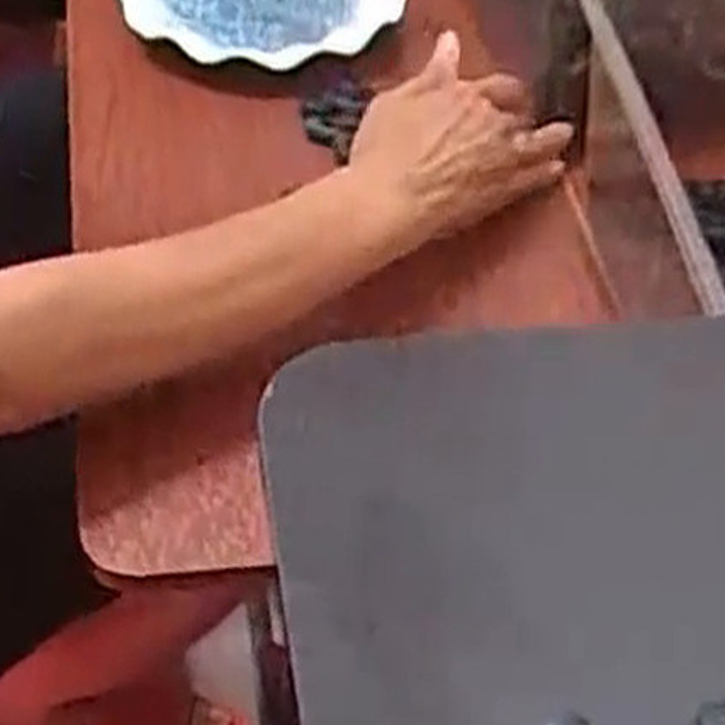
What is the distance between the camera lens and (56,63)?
1.15 m

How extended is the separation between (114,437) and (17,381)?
4.8 centimetres

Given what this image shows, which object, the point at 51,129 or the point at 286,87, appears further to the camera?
the point at 51,129

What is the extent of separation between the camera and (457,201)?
71.7 cm

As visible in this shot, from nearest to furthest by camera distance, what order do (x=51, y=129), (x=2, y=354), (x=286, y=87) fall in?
1. (x=2, y=354)
2. (x=286, y=87)
3. (x=51, y=129)

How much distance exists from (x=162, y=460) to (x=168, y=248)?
0.317ft

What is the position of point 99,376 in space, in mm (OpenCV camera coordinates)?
(-116, 6, 597)

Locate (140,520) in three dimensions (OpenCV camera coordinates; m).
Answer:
(-0.102, 0.072, 0.614)

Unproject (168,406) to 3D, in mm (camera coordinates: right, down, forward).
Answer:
(-87, 20, 604)

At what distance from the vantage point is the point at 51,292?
58.8cm

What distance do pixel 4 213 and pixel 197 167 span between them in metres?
0.15

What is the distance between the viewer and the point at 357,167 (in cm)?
69.9

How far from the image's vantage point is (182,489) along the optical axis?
24.18 inches

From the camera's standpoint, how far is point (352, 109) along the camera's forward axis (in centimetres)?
85.0

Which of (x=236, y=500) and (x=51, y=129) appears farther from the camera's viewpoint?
(x=51, y=129)

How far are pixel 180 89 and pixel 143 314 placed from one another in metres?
0.34

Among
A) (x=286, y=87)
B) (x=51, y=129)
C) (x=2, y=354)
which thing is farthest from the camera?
(x=51, y=129)

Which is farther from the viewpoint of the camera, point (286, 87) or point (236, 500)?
point (286, 87)

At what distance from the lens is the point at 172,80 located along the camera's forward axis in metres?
0.90

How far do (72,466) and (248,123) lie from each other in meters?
0.35

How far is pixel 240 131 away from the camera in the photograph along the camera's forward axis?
35.33 inches

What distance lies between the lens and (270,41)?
35.64 inches
